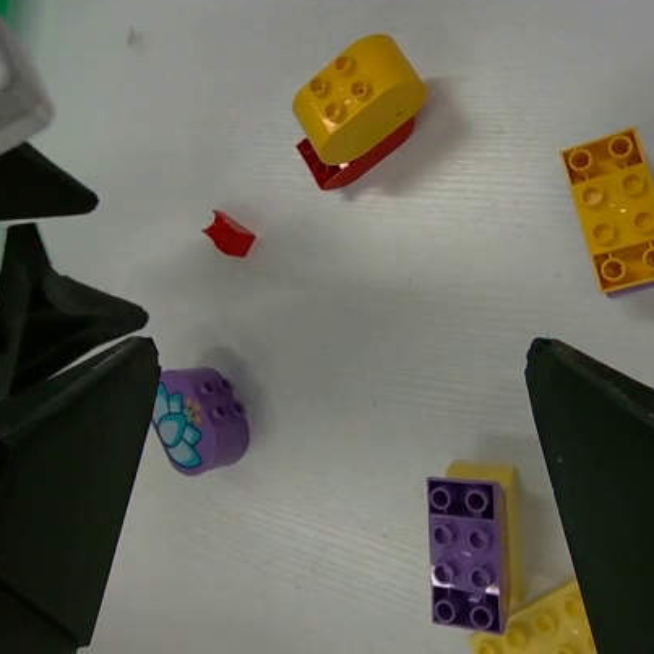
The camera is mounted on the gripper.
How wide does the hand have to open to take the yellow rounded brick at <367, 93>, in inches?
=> The yellow rounded brick at <367, 93>: about 2.4 in.
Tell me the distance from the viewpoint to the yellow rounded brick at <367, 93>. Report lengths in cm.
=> It's about 29.4 cm away.
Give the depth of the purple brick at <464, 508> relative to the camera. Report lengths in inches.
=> It's 11.0 in away.
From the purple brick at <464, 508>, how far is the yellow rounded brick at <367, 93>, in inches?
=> I get 7.5 in.
